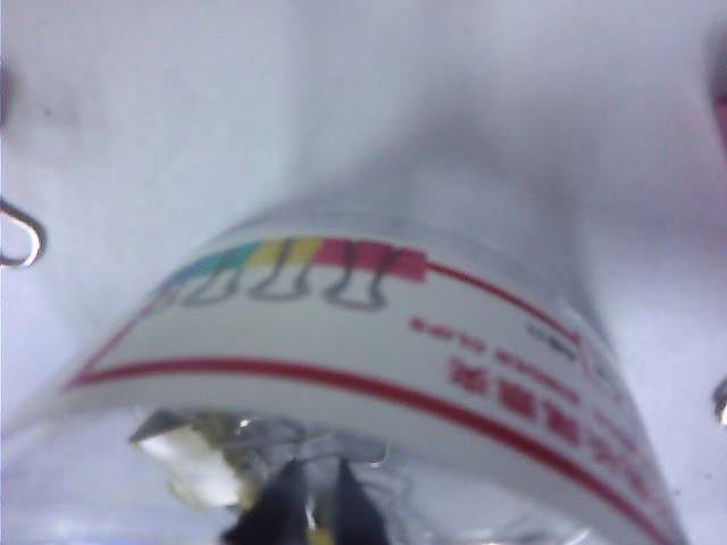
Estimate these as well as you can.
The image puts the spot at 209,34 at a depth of 7.2 cm.
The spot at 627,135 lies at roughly 6.8 cm from the camera.
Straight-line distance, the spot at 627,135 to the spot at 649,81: 0.7 cm.
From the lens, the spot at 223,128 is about 7.8 cm away.
